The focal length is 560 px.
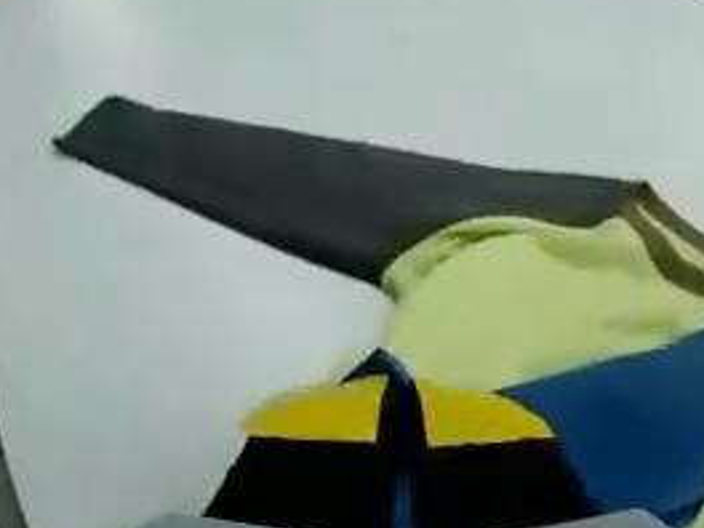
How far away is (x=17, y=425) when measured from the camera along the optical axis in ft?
0.852

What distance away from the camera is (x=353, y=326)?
1.051 feet

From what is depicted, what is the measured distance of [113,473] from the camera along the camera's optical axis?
250mm

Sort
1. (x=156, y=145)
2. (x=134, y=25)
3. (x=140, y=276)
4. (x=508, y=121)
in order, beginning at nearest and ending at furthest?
(x=140, y=276)
(x=156, y=145)
(x=508, y=121)
(x=134, y=25)

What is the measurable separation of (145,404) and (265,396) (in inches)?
2.52

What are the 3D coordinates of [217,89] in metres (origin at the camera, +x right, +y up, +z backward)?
(-0.130, 0.160, -0.505)

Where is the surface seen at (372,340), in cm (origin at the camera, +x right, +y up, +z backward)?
(1.1, -4.3, -31.4)

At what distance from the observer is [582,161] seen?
43.3 cm

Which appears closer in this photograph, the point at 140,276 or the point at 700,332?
the point at 700,332

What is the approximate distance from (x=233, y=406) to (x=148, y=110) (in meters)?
0.304

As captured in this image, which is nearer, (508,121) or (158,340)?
(158,340)

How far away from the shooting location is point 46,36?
1.977 ft

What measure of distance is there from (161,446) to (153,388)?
0.118 ft

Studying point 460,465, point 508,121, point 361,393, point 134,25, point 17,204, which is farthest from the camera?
point 134,25

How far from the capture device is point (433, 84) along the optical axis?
51.8 cm

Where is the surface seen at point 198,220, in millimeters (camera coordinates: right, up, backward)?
(-105, 27, -380)

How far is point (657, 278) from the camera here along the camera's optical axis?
33.2 centimetres

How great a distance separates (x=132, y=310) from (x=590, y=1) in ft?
2.467

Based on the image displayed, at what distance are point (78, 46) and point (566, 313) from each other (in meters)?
0.588

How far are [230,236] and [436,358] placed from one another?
0.546 feet

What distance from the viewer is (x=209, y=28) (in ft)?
1.997

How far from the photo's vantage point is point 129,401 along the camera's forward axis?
28.0 centimetres

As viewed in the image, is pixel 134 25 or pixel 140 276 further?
pixel 134 25
